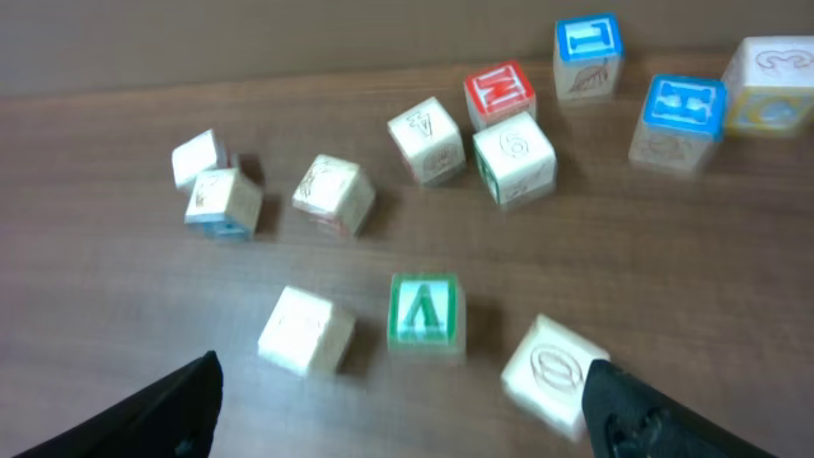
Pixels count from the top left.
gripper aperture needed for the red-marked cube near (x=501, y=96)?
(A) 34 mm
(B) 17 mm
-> A
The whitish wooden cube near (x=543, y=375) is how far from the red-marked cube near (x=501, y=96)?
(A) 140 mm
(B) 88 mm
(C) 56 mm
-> A
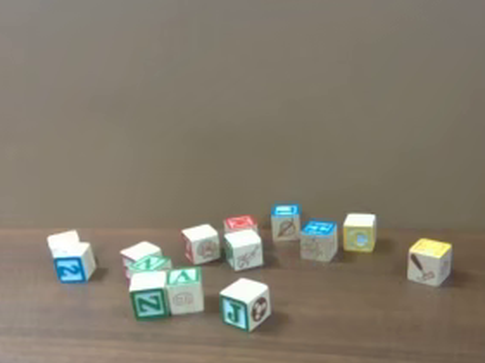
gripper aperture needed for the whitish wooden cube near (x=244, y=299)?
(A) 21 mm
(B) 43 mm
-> B
